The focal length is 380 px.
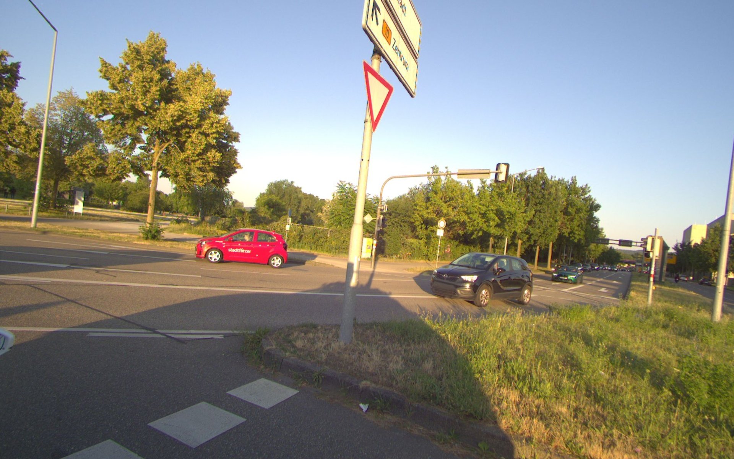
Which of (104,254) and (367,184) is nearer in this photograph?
(367,184)

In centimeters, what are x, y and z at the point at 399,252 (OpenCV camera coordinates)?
(275, 111, 3384)

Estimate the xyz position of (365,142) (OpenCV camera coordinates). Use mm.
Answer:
(-45, -1182, 4783)

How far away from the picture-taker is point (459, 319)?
28.2 feet

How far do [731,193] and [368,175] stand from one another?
42.7 feet

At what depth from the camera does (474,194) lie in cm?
3345

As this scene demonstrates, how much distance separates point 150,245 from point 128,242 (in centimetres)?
104

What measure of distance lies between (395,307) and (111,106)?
1817 cm

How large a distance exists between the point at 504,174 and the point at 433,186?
14244mm

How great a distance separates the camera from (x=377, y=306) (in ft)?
29.7

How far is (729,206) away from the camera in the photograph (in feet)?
37.8

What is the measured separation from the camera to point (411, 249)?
112ft

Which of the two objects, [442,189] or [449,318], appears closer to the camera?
[449,318]

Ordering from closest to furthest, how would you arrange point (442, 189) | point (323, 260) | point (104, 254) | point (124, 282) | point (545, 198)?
point (124, 282)
point (104, 254)
point (323, 260)
point (442, 189)
point (545, 198)

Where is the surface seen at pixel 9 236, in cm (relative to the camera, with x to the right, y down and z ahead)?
(-1404, -10, 1475)

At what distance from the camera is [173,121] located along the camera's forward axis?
58.0 ft

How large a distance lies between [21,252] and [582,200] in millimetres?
61532

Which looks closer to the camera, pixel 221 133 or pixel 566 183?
pixel 221 133

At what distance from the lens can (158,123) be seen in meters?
18.5

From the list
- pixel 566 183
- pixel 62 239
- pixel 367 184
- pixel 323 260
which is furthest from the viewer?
pixel 566 183

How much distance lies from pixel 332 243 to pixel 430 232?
9349 mm

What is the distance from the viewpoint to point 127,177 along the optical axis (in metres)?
20.0

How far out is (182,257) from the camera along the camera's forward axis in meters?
15.3
